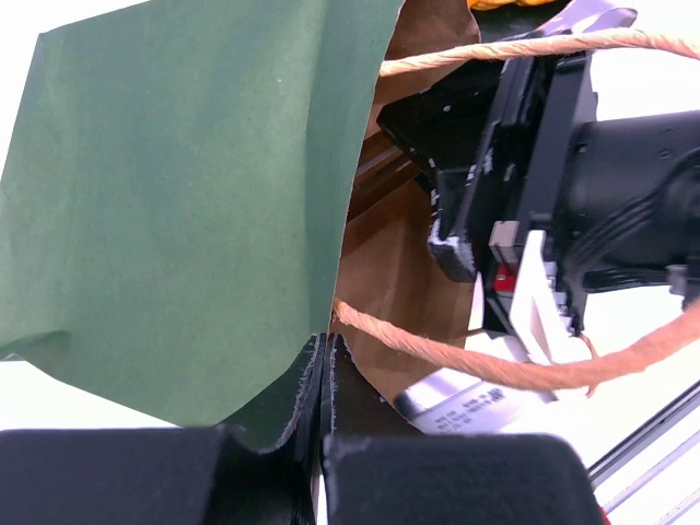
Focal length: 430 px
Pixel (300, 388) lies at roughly 9.7 cm from the camera.
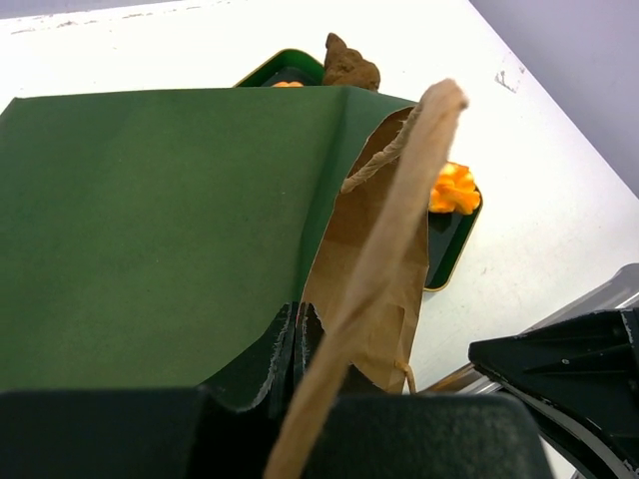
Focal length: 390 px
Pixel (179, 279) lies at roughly 18.2 cm from the camera.
